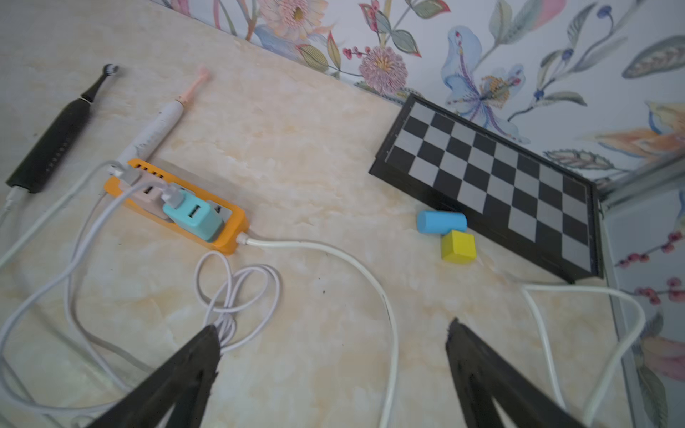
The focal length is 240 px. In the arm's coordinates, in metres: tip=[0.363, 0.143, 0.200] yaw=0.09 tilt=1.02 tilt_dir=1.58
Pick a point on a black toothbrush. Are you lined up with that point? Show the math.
Black toothbrush: at (72, 112)
Spot straight below the gripper: (311, 354)
Gap right in the picture ≈ -0.334 m
Gap up in the picture ≈ 0.254 m
Picture right, in the arm's axes = (cos(yaw), sin(yaw)) = (cos(0.09), sin(0.09)) = (0.996, 0.090)
Picture up, in the arm's axes = (-sin(yaw), cos(yaw)) = (-0.090, 0.996)
Move = gap right * picture right + gap up * picture up = -0.334 * (0.996, 0.090) + 0.254 * (-0.090, 0.996) = (-0.356, 0.223) m
New position = tip + move = (0.363, 0.143) + (-0.356, 0.223) = (0.007, 0.366) m
Length of the move = sqrt((-0.356)^2 + 0.223^2) = 0.420 m
Lined up (within 0.02 m)? 0.420 >= 0.02, so no
